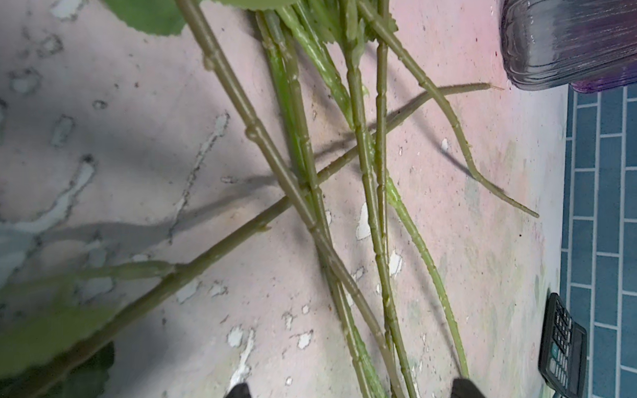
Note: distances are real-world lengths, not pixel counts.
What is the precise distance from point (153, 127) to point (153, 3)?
1.19 inches

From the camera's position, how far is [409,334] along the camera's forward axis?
213 millimetres

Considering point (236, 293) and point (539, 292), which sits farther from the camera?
point (539, 292)

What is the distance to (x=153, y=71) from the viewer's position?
0.342 ft

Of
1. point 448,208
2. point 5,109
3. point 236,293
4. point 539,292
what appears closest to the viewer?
point 5,109

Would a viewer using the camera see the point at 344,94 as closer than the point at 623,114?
Yes

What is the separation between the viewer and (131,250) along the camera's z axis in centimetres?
10.1

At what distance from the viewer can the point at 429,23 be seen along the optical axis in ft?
0.730

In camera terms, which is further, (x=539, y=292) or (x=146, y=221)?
(x=539, y=292)

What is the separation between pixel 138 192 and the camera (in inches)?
4.03

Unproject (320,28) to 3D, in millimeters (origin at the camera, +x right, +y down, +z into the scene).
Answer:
(1, -56, 124)

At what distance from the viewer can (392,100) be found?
0.193m

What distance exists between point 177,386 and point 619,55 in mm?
392

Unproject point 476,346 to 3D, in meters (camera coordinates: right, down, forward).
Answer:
(0.141, 0.122, 0.299)

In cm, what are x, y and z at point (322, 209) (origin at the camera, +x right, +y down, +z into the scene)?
(0.2, 0.4, 13.5)

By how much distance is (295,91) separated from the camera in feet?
0.402

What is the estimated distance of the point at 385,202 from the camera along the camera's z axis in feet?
0.496

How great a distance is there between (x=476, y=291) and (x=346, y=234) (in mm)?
190

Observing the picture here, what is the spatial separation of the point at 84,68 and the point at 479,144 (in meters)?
0.283

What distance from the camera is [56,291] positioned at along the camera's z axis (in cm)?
9.0

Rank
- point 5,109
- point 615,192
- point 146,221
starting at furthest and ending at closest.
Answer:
point 615,192, point 146,221, point 5,109

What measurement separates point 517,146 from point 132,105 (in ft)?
1.296
